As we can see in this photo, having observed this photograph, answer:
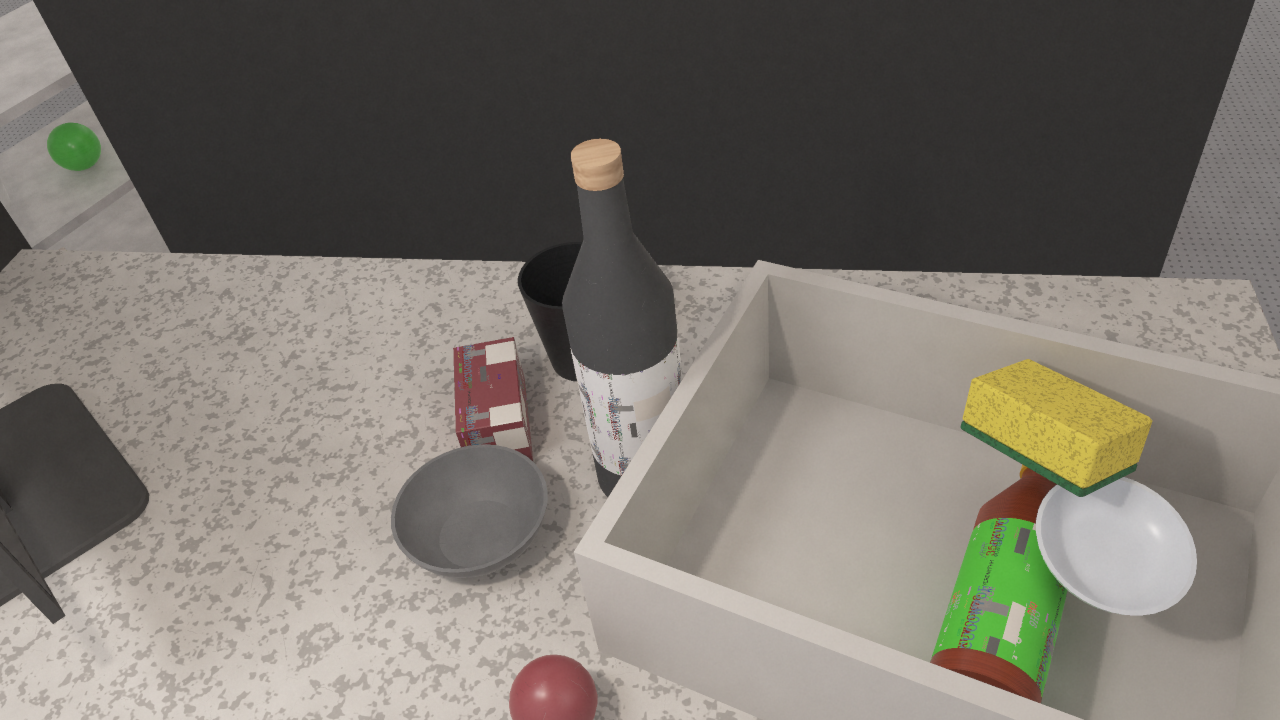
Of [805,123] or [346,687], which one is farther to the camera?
[805,123]

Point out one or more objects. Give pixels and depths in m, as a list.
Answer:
- sponge (1055,426): 0.624 m

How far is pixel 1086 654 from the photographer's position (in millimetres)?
653

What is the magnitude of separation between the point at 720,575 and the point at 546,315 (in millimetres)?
254

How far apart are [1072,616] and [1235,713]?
0.346 ft

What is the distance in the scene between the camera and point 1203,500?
72.8 centimetres

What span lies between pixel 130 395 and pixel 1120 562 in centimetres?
84.2

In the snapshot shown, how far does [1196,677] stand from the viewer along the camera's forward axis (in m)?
0.635

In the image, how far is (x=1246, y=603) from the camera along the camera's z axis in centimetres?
66.4

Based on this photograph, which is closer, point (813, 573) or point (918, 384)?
point (813, 573)

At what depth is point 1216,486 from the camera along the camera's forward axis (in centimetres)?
71.6

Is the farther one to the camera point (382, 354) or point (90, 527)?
point (382, 354)

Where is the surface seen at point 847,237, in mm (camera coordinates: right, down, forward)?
(250, -148, 1200)

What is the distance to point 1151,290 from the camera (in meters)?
0.893

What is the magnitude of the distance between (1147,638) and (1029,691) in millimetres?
131

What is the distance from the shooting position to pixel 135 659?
0.725 meters

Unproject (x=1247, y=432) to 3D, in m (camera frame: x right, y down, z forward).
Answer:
(0.411, 0.049, 0.673)

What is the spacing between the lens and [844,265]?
123.0 cm
